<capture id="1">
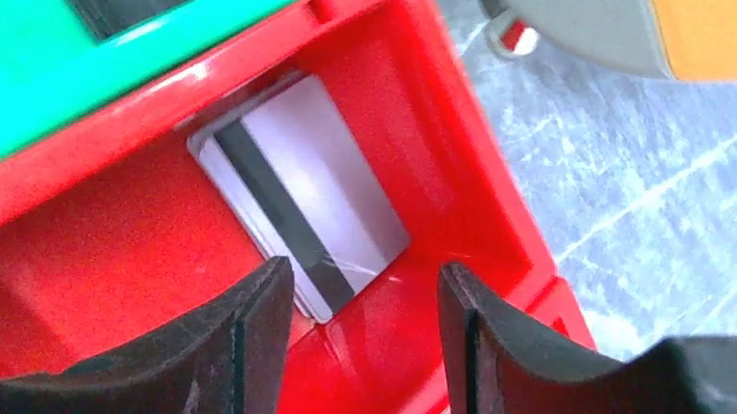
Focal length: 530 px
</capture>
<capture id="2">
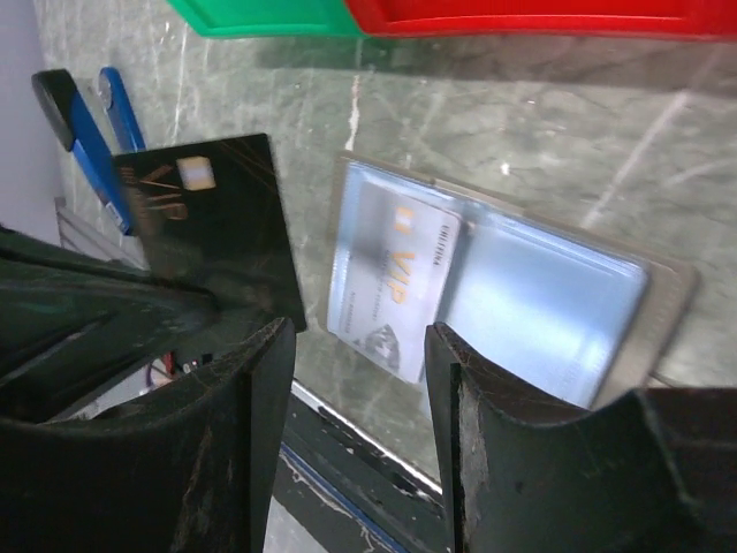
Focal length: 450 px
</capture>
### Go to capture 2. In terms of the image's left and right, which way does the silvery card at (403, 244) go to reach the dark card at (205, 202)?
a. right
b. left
b

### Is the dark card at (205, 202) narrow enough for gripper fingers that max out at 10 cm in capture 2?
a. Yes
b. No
a

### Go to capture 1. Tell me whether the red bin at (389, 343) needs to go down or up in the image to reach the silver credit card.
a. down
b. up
b

